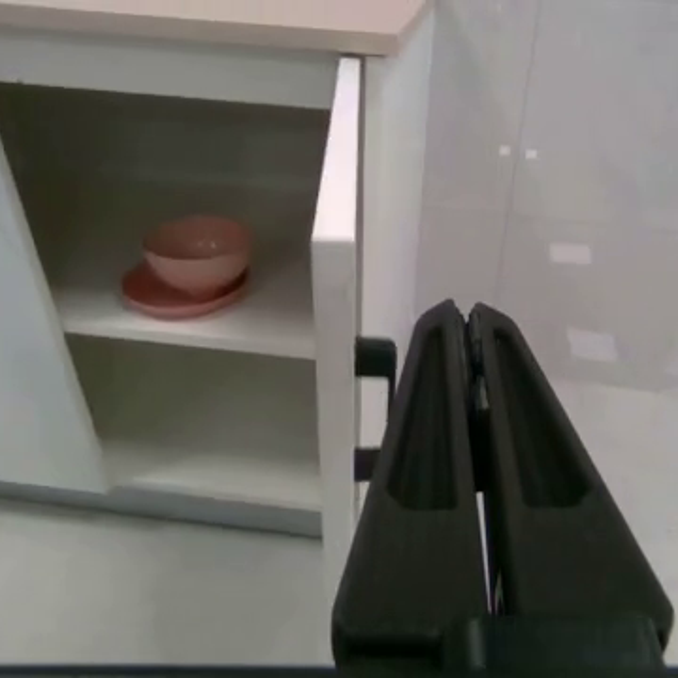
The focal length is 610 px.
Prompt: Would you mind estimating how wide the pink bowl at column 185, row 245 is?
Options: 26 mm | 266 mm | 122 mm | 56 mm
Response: 122 mm

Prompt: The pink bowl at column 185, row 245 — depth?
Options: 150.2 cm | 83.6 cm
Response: 83.6 cm

